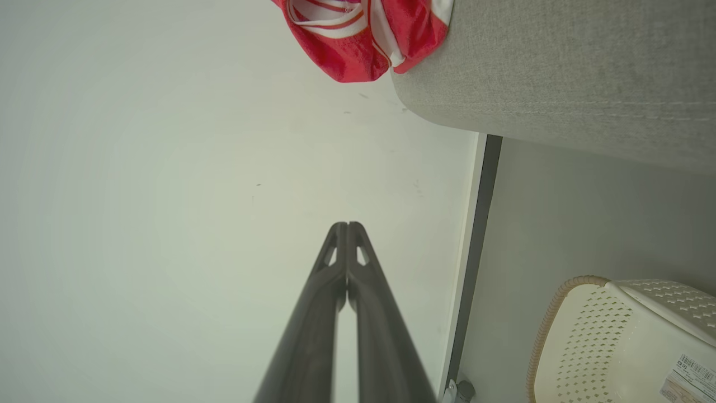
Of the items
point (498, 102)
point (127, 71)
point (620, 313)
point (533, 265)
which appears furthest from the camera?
point (533, 265)

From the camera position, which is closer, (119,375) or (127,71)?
(127,71)

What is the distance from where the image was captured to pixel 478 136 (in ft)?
2.065

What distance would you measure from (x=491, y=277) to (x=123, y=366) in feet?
3.733

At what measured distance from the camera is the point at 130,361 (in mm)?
791

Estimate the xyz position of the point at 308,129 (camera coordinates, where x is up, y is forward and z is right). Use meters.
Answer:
(0.196, 0.586, -0.110)

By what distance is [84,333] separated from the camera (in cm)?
72.7

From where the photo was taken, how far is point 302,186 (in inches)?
25.19

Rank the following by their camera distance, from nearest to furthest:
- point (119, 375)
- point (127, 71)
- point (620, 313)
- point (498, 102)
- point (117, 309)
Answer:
1. point (498, 102)
2. point (620, 313)
3. point (127, 71)
4. point (117, 309)
5. point (119, 375)

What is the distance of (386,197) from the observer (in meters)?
0.675

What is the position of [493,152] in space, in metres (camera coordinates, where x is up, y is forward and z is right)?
(0.161, 0.650, 0.319)

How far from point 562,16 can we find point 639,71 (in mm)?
47

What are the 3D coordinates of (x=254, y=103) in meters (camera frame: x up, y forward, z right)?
(0.237, 0.553, -0.214)

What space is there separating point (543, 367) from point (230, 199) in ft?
2.276

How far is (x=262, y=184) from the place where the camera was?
24.66 inches

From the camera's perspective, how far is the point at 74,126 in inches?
20.40

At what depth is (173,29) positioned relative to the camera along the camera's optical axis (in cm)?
48.0

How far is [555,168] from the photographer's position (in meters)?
0.531

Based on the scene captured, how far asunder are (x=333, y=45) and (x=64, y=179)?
0.696 metres

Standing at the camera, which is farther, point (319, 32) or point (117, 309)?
point (117, 309)

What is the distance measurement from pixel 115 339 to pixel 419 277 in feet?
2.942

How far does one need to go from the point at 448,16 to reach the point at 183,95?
0.530m

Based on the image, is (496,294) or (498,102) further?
(496,294)
